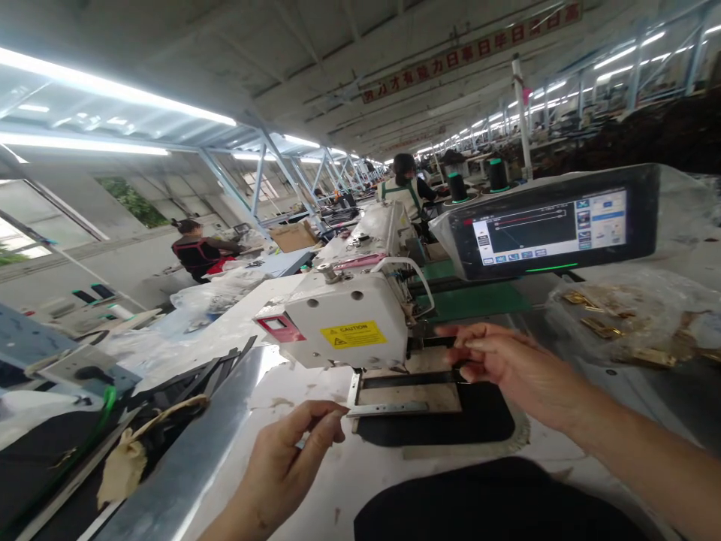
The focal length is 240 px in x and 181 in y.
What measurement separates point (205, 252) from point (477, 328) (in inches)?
119.20

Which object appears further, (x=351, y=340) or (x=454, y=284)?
(x=454, y=284)

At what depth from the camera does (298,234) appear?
199.9 centimetres

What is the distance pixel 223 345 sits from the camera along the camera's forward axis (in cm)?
70.8

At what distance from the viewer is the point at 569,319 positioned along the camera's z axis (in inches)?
14.05

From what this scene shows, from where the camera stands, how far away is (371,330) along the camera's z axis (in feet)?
0.808

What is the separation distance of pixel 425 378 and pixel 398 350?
153 millimetres

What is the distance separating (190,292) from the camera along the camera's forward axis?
1288 mm

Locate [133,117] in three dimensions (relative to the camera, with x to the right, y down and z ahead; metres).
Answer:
(-1.322, -1.192, 1.499)

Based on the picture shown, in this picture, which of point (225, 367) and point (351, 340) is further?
point (225, 367)

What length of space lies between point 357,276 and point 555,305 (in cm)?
35.9

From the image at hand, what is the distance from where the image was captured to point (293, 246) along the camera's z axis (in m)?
2.080

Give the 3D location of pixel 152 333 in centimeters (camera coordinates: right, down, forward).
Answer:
(-92.8, 37.2, 112.2)

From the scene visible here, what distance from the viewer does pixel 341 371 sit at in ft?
1.424

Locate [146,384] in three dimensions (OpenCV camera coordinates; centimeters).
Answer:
(-55.4, 39.2, 65.0)

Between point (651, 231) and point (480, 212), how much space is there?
188mm

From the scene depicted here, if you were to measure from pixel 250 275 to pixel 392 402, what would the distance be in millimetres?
1273

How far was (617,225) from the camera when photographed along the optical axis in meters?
0.262

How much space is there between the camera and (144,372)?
72.9 centimetres

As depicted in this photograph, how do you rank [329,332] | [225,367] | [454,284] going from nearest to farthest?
[329,332] → [454,284] → [225,367]

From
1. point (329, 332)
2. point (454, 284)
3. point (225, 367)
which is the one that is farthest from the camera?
point (225, 367)

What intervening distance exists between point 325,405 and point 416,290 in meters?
0.384
